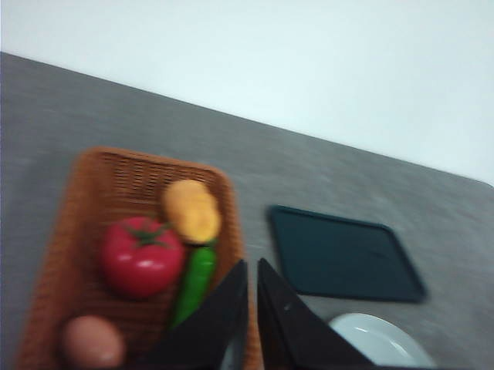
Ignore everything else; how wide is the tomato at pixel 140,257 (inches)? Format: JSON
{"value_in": 3}
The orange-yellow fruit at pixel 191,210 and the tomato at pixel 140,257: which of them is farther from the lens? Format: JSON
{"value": "orange-yellow fruit"}
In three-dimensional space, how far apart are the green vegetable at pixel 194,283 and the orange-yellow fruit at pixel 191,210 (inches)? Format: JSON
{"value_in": 3}
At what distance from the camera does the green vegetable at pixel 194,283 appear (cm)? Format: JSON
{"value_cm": 38}
